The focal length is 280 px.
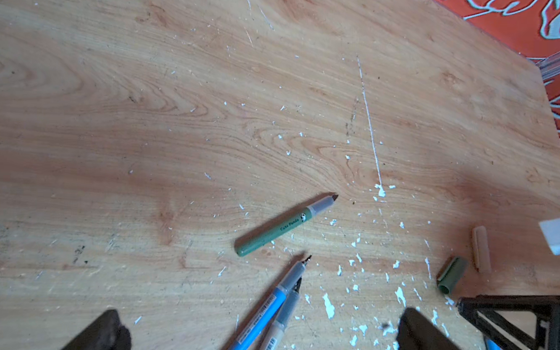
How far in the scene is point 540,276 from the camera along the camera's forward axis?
0.474 meters

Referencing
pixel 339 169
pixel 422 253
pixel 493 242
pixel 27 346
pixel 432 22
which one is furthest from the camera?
pixel 432 22

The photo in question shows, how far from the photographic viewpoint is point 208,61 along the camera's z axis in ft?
0.883

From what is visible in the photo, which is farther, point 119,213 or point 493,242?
point 493,242

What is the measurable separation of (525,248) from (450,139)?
0.656ft

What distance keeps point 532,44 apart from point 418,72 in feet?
1.495

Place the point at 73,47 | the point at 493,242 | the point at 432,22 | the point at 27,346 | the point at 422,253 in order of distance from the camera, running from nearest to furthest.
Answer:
the point at 27,346 → the point at 73,47 → the point at 422,253 → the point at 493,242 → the point at 432,22

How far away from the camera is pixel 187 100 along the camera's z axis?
9.84 inches

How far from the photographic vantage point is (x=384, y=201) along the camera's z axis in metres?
0.345

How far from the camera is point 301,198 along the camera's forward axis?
0.945 feet

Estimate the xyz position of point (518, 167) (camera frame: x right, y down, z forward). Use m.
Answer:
(0.412, -0.014, 0.527)

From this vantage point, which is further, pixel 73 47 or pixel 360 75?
pixel 360 75

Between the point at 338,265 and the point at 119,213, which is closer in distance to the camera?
the point at 119,213

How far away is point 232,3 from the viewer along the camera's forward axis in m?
0.300

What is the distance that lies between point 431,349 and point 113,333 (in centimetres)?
9.1

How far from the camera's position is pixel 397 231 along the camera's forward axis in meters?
0.344

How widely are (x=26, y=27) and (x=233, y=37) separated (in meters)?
0.175

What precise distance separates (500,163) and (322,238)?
0.393 metres

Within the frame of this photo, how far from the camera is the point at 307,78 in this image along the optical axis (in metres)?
0.329

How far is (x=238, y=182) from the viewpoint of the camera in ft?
0.845

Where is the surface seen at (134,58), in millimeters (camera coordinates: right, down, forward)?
(-128, -96, 234)

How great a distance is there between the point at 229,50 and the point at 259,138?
0.093 m

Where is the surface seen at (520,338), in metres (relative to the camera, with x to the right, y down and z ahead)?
(0.248, 0.158, 0.322)
